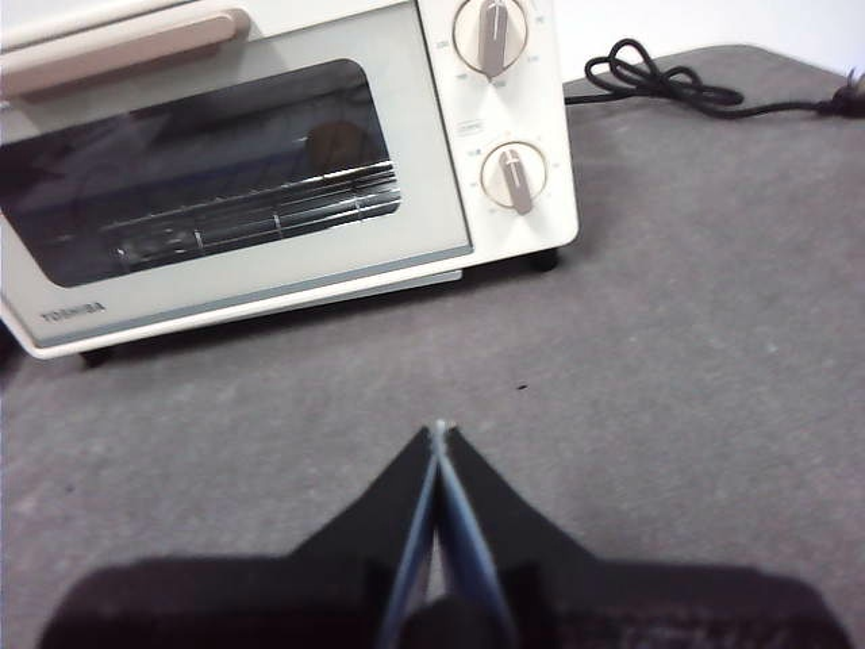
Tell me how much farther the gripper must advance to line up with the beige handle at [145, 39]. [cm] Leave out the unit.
18.7
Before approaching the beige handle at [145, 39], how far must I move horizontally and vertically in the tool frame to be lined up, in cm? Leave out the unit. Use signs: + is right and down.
-13.3, -9.1
